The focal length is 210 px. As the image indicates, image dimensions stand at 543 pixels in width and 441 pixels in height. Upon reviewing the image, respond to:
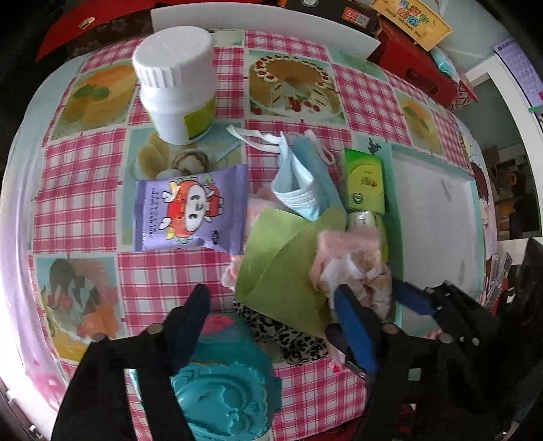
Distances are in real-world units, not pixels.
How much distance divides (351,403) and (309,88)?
392 mm

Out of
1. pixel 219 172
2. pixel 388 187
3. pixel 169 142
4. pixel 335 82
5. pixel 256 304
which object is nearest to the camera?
pixel 256 304

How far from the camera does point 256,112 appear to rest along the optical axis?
0.187m

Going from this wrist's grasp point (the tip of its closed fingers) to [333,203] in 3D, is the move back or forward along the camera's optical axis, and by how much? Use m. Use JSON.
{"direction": "forward", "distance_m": 0.022}

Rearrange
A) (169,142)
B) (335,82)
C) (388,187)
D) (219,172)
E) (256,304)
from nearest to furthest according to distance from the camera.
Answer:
(256,304), (219,172), (169,142), (388,187), (335,82)

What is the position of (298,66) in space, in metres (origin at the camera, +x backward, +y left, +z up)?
(-0.202, -0.035, 0.213)

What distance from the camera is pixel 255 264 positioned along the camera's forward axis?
0.423 ft

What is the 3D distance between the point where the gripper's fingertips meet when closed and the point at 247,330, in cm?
3.6

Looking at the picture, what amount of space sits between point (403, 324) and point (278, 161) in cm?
24.4

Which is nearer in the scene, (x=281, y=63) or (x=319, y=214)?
(x=319, y=214)

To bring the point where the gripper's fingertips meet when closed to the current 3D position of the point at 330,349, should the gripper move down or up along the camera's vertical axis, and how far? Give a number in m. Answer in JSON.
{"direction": "down", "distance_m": 0.044}

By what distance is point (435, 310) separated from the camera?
117 millimetres

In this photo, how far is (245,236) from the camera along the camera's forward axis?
0.137 metres

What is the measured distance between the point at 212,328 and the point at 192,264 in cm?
6.0

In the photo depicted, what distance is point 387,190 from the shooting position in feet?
0.632

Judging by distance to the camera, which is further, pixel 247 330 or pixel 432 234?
pixel 432 234

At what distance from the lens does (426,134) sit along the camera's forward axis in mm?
257

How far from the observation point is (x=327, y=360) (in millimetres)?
185

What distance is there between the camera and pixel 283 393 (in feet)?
0.558

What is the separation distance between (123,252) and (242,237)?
0.365 feet

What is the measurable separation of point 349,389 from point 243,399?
181 mm

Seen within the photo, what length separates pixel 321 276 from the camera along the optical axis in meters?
0.123

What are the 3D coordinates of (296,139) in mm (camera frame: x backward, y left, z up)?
(-166, -22, 81)

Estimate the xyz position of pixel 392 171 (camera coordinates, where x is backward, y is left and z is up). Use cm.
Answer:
(-18.3, -12.7, 6.4)

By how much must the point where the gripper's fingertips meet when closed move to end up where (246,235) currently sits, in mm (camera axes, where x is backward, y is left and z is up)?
(-6, 16, 33)

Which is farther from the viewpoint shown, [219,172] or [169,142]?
[169,142]

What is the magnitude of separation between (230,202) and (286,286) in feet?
0.211
